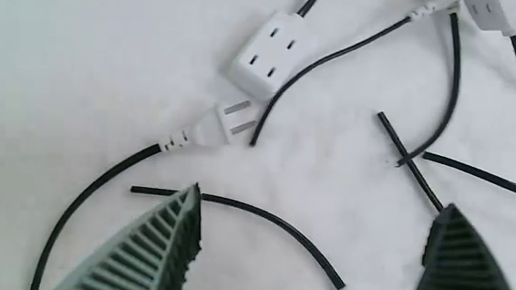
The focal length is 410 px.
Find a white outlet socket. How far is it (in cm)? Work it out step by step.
Pixel: (269, 55)
Edges: (242, 88), (304, 19)
Apparent size = √((304 - 242)² + (88 - 19)²) = 93 px
Actual size ≈ 5.7 cm
Distance = focal length · actual size / apparent size = 410 · 5.7 / 93 = 25.1 cm
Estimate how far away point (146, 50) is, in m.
0.243
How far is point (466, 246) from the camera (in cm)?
9.5
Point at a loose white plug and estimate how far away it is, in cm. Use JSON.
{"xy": [227, 124], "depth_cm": 23.2}
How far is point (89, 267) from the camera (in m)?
0.090
